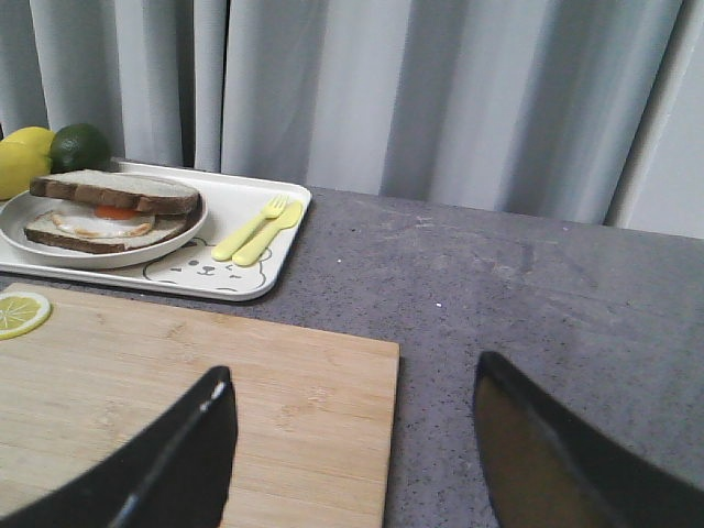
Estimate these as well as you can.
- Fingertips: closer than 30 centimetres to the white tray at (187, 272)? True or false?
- false
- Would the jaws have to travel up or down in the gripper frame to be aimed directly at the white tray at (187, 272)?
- down
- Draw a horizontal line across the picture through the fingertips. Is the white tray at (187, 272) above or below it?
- above
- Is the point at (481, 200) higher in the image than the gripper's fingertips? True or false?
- true
